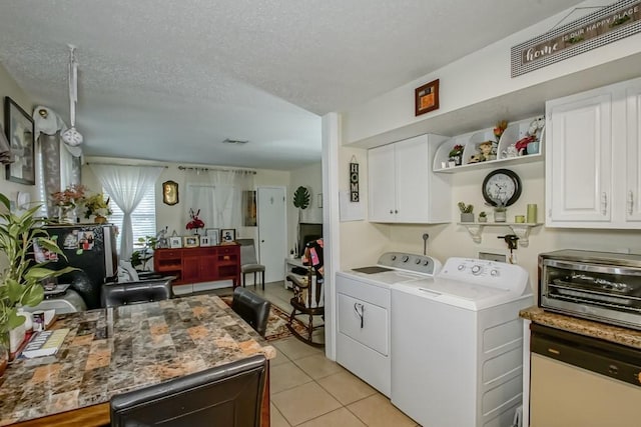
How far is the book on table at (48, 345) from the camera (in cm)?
143.2
